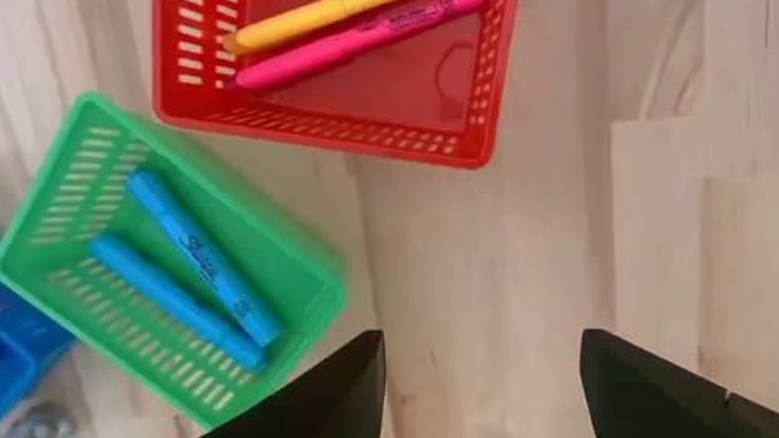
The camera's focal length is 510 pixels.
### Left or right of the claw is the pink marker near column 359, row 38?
left

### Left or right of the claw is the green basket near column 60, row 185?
left

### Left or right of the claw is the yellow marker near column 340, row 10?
left

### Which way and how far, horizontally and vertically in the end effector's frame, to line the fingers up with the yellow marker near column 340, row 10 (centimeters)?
left 6.0 cm / up 8.9 cm

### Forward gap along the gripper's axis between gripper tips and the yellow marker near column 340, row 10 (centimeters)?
17.7 cm

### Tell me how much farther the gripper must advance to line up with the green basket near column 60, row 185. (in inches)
5.9 in

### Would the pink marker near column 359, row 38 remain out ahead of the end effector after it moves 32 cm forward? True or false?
false

